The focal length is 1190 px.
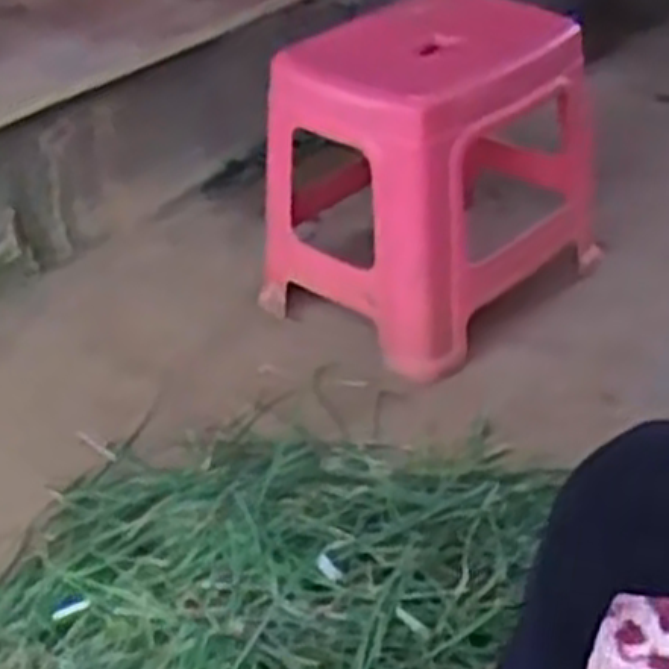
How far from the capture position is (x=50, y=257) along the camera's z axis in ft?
5.193

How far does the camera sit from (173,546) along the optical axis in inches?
36.83

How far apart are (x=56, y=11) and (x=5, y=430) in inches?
25.01

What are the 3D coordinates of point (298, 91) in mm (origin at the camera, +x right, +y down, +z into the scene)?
(-37, -252, 1242)

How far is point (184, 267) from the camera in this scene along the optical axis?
1464 millimetres

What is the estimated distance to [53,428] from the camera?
1.303 metres

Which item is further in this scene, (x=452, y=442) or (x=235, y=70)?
(x=235, y=70)

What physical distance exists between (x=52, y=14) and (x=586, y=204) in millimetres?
760

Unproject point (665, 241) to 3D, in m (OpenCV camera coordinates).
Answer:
(0.450, -0.126, 1.590)

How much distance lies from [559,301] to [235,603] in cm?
65.9

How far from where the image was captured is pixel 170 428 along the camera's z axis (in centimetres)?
122.7

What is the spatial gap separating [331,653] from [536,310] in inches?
24.93

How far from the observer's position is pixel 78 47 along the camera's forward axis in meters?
1.473

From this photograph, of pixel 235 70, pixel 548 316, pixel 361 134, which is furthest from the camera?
pixel 235 70

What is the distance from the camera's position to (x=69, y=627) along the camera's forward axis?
91.7cm

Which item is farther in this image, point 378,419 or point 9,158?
point 9,158

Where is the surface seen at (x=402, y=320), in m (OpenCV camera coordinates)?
(0.075, -0.015, 1.298)

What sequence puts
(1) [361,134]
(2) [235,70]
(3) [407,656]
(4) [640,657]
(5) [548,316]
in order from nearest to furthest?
(4) [640,657]
(3) [407,656]
(1) [361,134]
(5) [548,316]
(2) [235,70]

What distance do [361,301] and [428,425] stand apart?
16.2cm

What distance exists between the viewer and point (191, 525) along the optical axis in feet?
3.089

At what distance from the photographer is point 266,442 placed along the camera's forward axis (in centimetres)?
122.6

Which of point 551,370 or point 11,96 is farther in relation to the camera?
point 11,96

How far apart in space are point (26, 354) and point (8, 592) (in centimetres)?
36.1
